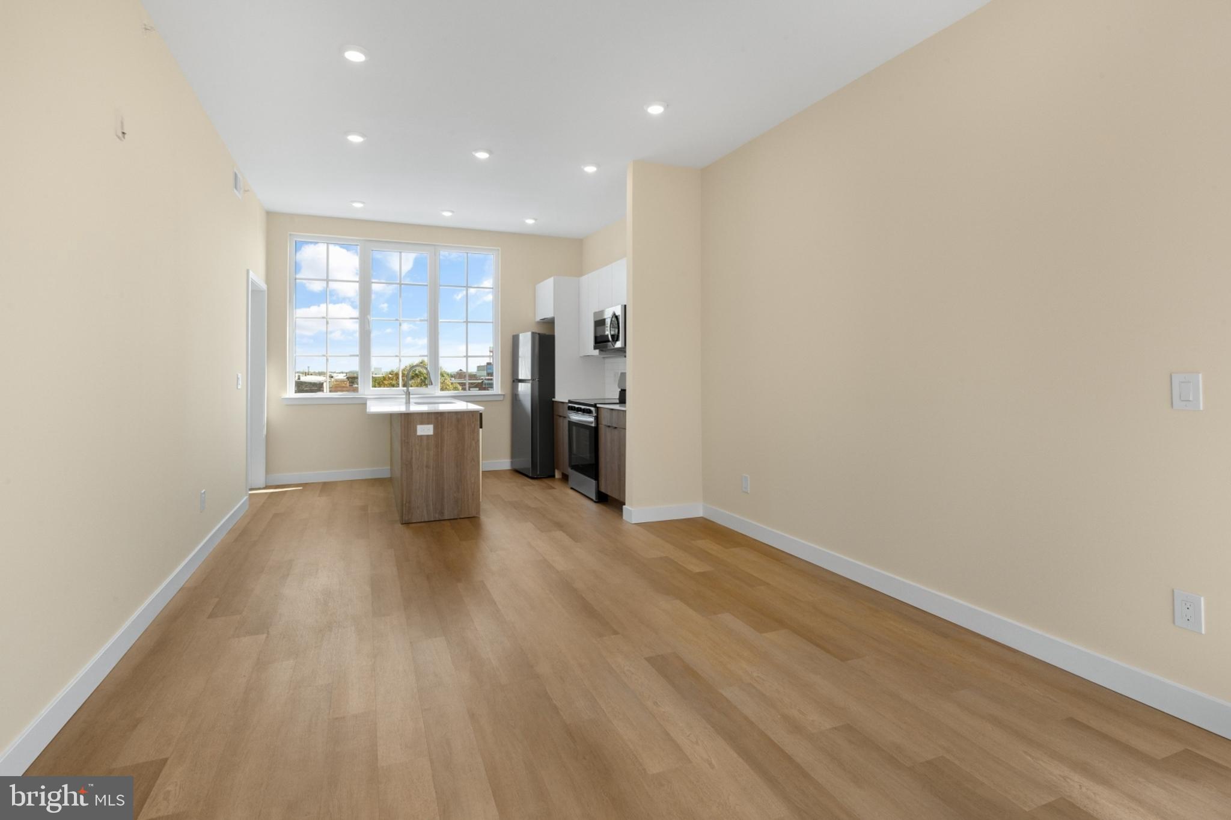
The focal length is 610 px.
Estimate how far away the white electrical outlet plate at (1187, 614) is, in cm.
204.3
